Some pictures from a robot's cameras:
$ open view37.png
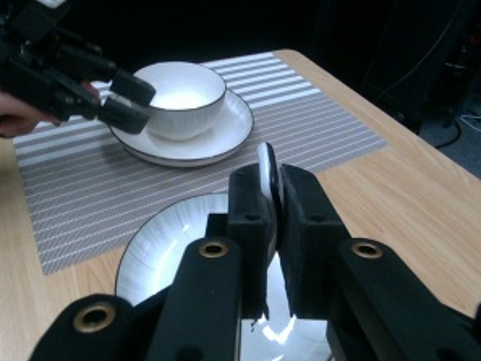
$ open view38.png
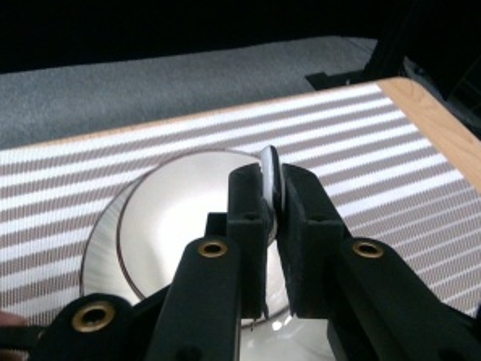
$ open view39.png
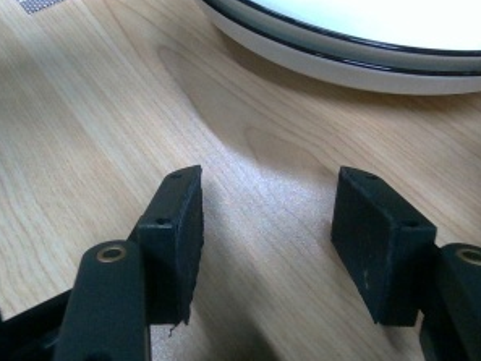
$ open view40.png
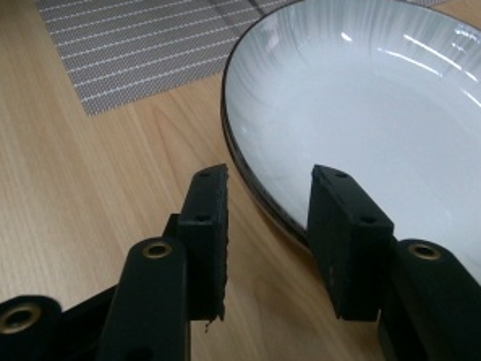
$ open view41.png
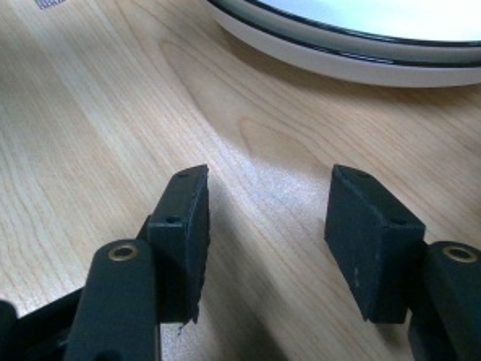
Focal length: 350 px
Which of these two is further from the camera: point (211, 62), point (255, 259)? My answer is point (211, 62).
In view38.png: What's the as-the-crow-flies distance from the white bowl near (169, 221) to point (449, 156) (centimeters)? The distance is about 29.6 centimetres.
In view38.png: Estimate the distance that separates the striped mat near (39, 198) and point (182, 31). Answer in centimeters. The distance is about 107.0 centimetres.
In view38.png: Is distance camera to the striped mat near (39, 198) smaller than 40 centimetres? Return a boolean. True
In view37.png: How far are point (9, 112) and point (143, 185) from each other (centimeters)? Best guess: 14.7 centimetres.
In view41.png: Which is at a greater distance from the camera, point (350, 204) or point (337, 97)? It would be point (337, 97).
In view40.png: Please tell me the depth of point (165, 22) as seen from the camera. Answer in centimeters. Close to 23.9 centimetres.
